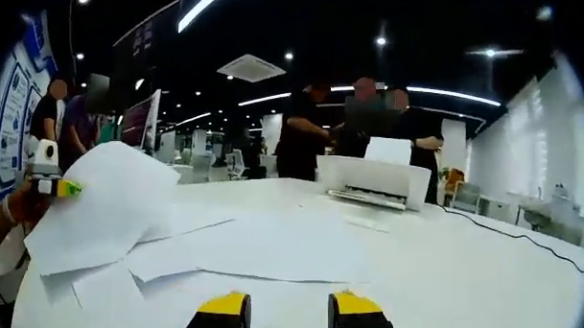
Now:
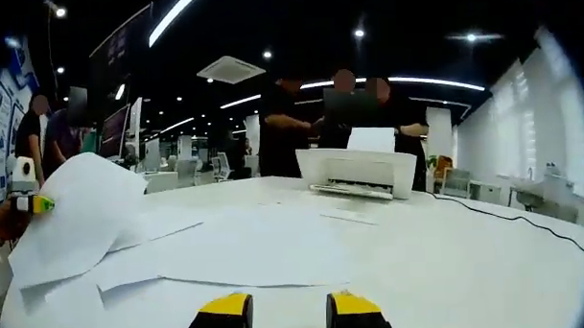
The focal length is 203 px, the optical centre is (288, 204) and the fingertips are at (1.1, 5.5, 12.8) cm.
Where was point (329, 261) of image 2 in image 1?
[350, 263]
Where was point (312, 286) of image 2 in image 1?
[335, 283]
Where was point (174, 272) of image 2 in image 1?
[211, 266]
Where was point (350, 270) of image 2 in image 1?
[367, 273]
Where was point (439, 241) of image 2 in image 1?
[446, 252]
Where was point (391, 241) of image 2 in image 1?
[403, 249]
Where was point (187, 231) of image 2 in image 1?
[217, 227]
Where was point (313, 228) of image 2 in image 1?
[333, 232]
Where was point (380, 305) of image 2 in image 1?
[381, 306]
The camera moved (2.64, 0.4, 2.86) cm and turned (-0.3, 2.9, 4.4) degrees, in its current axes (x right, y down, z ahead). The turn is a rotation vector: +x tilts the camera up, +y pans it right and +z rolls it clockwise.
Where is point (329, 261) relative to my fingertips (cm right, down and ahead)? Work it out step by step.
In image 1: (350, 263)
Lens distortion: too large to triangulate
Depth ≈ 21.4 cm
Right of the camera ≈ 4.5 cm
Down from the camera ≈ 6.3 cm
From the fingertips = (right, down, depth) - fingertips = (4.5, 6.3, 21.4) - (1.1, 5.5, 12.8) = (3.4, 0.8, 8.6) cm
Between the fingers? no
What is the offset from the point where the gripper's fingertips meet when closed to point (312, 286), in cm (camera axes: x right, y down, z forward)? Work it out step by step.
In image 1: (335, 283)
Lens distortion: too large to triangulate
Depth ≈ 17.0 cm
Right of the camera ≈ 2.1 cm
Down from the camera ≈ 7.3 cm
From the fingertips = (right, down, depth) - fingertips = (2.1, 7.3, 17.0) - (1.1, 5.5, 12.8) = (1.0, 1.8, 4.2) cm
Between the fingers? no
